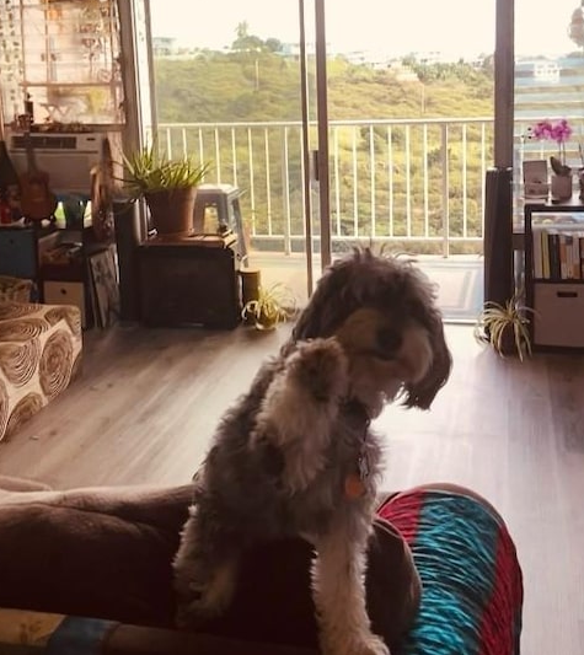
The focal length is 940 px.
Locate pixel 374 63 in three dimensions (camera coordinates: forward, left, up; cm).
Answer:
(584, -52, 166)

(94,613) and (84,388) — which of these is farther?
(84,388)

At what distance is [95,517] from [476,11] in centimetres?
441

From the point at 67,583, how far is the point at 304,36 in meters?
4.27

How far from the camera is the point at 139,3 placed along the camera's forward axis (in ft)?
17.1

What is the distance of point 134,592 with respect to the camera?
1275 mm

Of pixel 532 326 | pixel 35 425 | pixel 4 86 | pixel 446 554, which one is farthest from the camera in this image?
pixel 4 86

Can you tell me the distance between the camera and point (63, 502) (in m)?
1.34

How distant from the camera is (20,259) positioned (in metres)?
5.19

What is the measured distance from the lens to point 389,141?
6.31 metres

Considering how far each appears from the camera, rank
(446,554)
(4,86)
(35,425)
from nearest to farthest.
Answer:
(446,554) → (35,425) → (4,86)

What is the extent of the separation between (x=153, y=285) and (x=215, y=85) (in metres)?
1.19

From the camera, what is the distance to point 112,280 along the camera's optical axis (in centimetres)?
530

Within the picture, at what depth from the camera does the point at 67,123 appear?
5370 mm

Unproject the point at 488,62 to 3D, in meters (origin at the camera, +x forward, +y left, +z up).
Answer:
(5.28, -1.11, 1.50)

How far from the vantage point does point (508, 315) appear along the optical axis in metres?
4.57

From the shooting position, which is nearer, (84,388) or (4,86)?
(84,388)

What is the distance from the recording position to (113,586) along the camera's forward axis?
1.23m

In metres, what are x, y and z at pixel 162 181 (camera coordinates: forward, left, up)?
(5.01, 0.69, 0.79)

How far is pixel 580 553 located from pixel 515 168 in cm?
259

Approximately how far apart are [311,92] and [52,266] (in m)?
1.72

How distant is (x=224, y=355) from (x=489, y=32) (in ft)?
7.09

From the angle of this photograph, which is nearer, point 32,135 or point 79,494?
point 79,494
